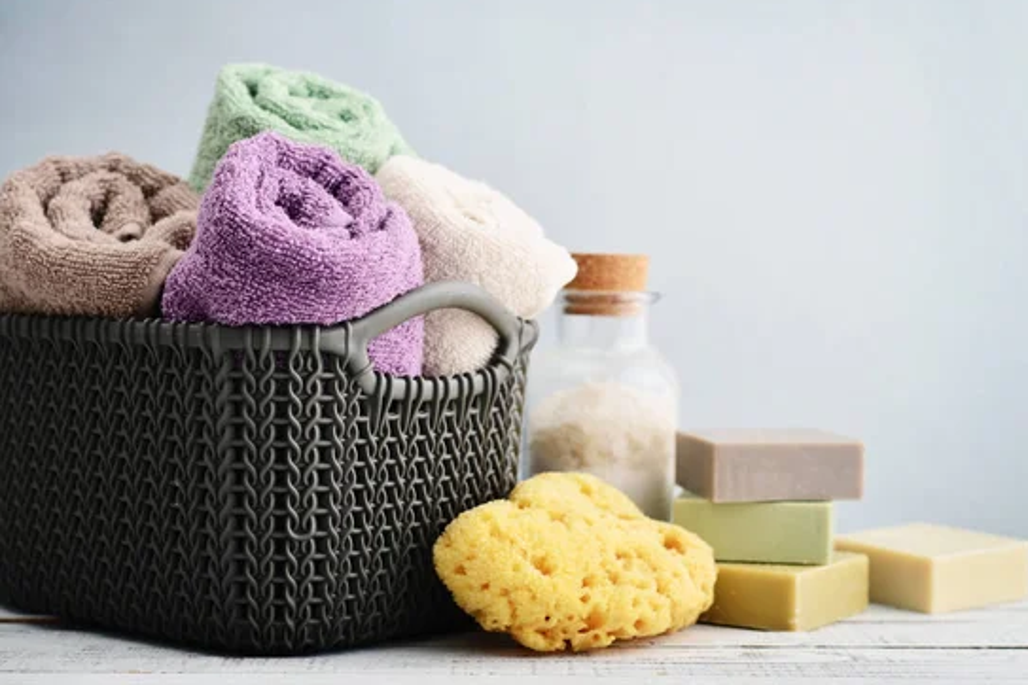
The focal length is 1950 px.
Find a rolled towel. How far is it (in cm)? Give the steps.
Location: (298, 248)
Opposite edges: (201, 216), (419, 284)
Apparent size = sqrt((419 - 201)^2 + (284 - 216)^2) = 228 px
Physical size: about 10.8 cm
Depth = focal length * physical size / apparent size = 1950 * 10.8 / 228 = 92.4 cm
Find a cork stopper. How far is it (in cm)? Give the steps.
Location: (608, 284)
Opposite edges: (565, 294), (646, 277)
Apparent size = sqrt((646 - 565)^2 + (294 - 277)^2) = 83 px
Physical size: about 4.8 cm
Depth = focal length * physical size / apparent size = 1950 * 4.8 / 83 = 112.8 cm
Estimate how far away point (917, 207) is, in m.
1.334
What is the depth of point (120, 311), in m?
0.963
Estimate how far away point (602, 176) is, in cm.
131.6
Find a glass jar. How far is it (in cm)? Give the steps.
Location: (604, 398)
Opposite edges: (578, 279), (648, 515)
Apparent size = sqrt((648 - 578)^2 + (515 - 279)^2) = 246 px
Physical size: about 14.3 cm
Depth = focal length * physical size / apparent size = 1950 * 14.3 / 246 = 113.4 cm
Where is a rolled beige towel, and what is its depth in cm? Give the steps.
Location: (474, 256)
Opposite edges: (423, 159), (495, 347)
Apparent size = sqrt((495 - 423)^2 + (347 - 159)^2) = 201 px
Physical size: about 10.4 cm
Depth = focal length * physical size / apparent size = 1950 * 10.4 / 201 = 100.9 cm
